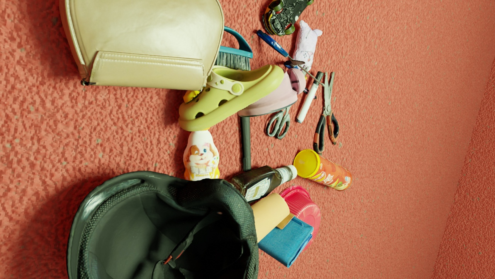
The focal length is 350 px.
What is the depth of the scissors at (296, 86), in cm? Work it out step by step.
Edge pixels: (296, 66), (269, 136)
Physical span parallel to the image plane ≈ 16.6 cm
Span in the image = √((296 - 269)² + (136 - 66)²) = 75 px
Depth = focal length · physical span / span in the image = 350 · 16.6 / 75 = 77.5 cm
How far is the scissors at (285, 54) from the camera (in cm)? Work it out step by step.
Edge pixels: (257, 30), (324, 86)
Physical span parallel to the image plane ≈ 17.1 cm
Span in the image = √((324 - 257)² + (86 - 30)²) = 87 px
Depth = focal length · physical span / span in the image = 350 · 17.1 / 87 = 68.8 cm
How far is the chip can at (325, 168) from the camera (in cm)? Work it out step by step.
Edge pixels: (295, 156), (349, 187)
Physical span parallel to the image plane ≈ 16.4 cm
Span in the image = √((349 - 295)² + (187 - 156)²) = 62 px
Depth = focal length · physical span / span in the image = 350 · 16.4 / 62 = 92.6 cm
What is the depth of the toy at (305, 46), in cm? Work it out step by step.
Edge pixels: (318, 29), (306, 69)
Physical span parallel to the image plane ≈ 9.3 cm
Span in the image = √((318 - 306)² + (69 - 29)²) = 42 px
Depth = focal length · physical span / span in the image = 350 · 9.3 / 42 = 77.5 cm
